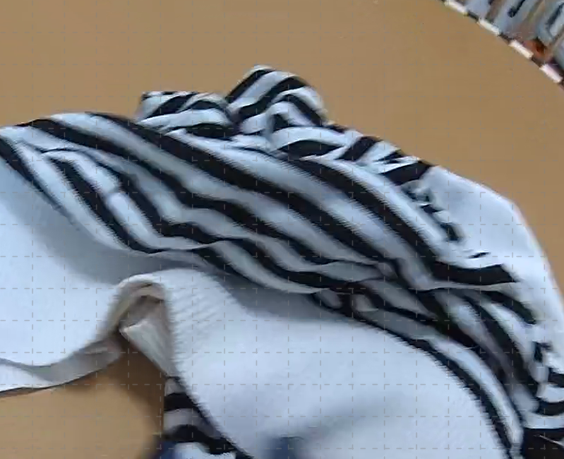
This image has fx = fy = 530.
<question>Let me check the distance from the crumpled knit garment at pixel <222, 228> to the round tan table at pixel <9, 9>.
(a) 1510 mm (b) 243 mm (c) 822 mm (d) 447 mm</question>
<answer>b</answer>
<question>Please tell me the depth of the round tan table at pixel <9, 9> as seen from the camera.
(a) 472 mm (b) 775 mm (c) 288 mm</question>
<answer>c</answer>
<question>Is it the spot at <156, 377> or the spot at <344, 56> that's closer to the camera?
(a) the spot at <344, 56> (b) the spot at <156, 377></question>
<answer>b</answer>
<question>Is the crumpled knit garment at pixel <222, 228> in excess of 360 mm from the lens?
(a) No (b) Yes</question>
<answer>a</answer>
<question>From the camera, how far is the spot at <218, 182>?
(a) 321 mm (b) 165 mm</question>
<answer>b</answer>
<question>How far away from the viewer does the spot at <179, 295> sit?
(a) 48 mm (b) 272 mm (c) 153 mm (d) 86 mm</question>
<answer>c</answer>
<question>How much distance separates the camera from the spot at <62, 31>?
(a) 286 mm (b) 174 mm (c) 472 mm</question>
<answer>a</answer>
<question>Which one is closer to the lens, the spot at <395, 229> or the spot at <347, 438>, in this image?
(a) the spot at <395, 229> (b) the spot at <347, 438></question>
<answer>b</answer>
